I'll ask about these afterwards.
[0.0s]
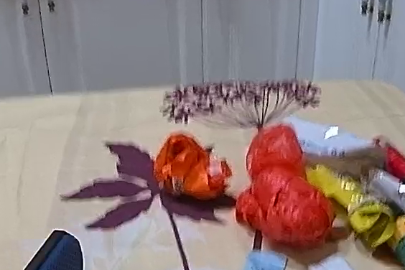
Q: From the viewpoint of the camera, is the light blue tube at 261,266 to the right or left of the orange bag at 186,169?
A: Right.
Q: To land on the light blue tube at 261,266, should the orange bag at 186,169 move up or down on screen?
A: Down.
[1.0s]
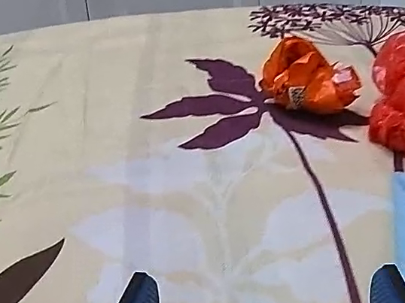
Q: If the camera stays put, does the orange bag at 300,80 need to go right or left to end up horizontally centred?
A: Left.
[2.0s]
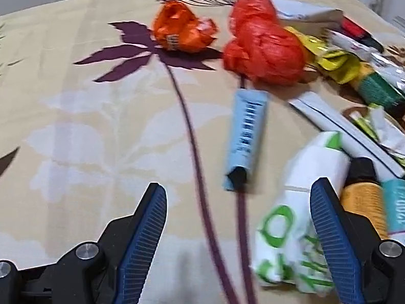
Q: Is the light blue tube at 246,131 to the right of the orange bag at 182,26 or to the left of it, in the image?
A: Right.
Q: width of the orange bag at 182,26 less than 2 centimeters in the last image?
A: Nope.
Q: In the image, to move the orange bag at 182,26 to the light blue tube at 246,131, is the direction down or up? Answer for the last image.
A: Down.
